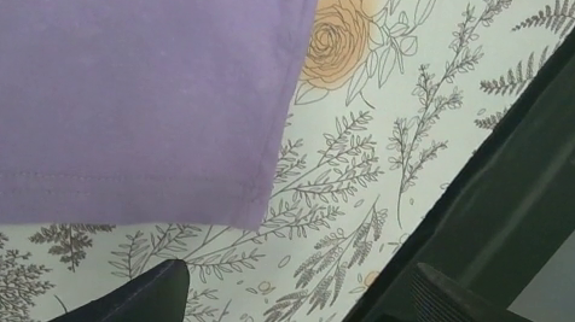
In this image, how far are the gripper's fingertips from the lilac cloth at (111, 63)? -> Approx. 9.4 cm
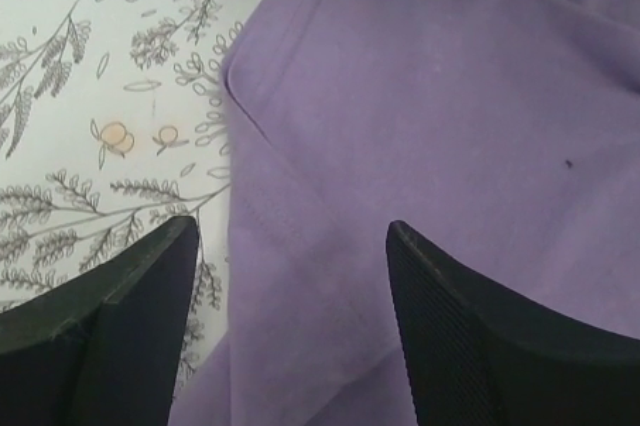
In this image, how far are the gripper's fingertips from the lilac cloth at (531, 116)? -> Approx. 10.6 cm
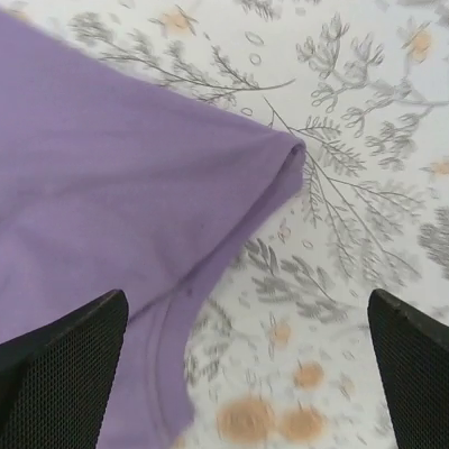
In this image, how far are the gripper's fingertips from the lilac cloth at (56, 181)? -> Approx. 17.1 cm
